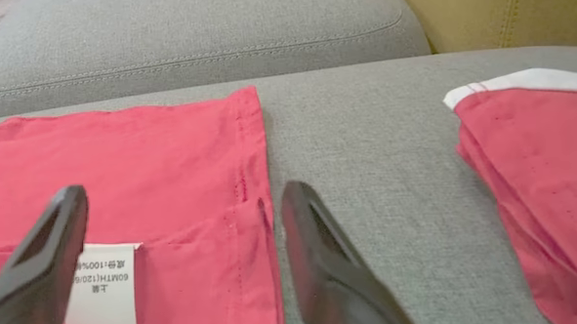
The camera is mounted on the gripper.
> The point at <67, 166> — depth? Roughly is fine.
roughly 252 millimeters
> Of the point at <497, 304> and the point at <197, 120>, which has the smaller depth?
the point at <497, 304>
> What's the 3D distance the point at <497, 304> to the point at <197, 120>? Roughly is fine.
roughly 179 millimeters
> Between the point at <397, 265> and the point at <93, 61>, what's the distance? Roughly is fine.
roughly 398 millimeters
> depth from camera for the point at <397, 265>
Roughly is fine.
roughly 199 millimeters
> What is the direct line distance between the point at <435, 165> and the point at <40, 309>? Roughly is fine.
roughly 212 millimeters
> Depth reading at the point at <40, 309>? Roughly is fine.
roughly 70 millimeters
